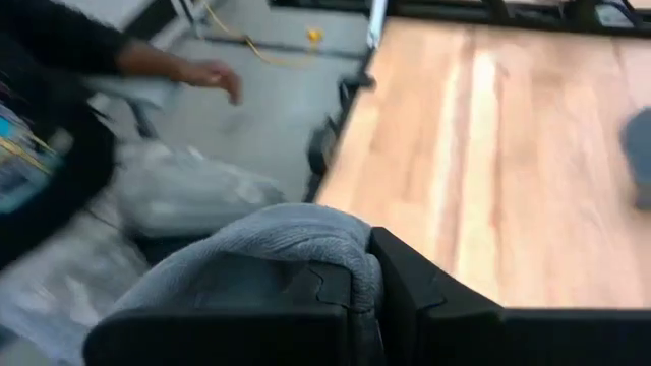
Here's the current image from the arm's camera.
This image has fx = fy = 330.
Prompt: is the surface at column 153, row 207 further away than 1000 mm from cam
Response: No

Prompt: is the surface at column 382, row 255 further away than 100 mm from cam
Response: No

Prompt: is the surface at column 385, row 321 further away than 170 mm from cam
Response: No

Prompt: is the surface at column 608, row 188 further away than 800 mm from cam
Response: No

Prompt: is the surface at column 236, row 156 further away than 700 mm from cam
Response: Yes

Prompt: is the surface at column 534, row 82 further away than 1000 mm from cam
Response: No

